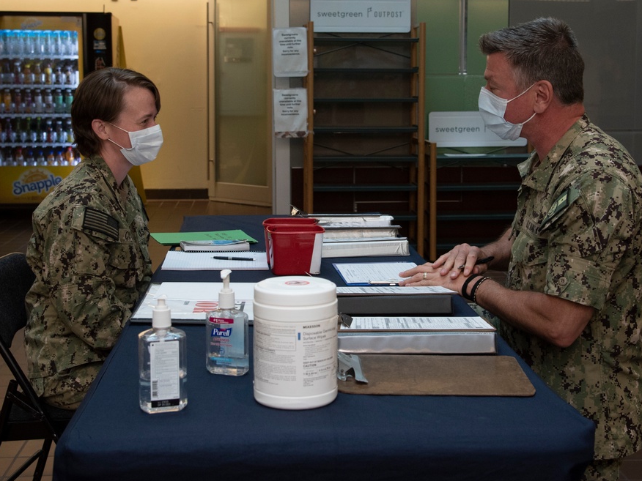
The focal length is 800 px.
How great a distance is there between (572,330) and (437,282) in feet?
1.45

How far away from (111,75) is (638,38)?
6278 mm

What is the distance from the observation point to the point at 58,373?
2235 millimetres

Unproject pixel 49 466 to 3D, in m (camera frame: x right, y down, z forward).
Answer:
(-1.06, 0.88, 3.11)

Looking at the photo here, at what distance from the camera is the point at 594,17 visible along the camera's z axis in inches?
293

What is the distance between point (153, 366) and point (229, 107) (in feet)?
31.7

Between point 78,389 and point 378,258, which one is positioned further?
point 378,258

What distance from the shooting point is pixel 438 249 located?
24.2 ft

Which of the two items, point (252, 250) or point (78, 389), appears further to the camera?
point (252, 250)

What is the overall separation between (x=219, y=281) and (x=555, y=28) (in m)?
1.17

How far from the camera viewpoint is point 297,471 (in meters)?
1.29

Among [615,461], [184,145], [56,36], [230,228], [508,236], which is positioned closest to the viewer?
[615,461]

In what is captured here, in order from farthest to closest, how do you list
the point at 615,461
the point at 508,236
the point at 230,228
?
1. the point at 230,228
2. the point at 508,236
3. the point at 615,461

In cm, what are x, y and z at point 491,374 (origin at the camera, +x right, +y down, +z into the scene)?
(33, 26, 154)

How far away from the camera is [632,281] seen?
1939mm

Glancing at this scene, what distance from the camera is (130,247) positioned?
242 centimetres

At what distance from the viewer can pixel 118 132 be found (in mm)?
2608

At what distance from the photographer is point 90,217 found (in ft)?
7.28

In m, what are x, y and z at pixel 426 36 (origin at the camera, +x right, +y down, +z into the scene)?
(0.95, -1.84, 7.20)

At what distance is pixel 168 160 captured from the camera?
11.2m

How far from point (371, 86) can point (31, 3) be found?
5625mm

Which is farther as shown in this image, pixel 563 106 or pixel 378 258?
pixel 378 258

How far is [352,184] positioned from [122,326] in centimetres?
518
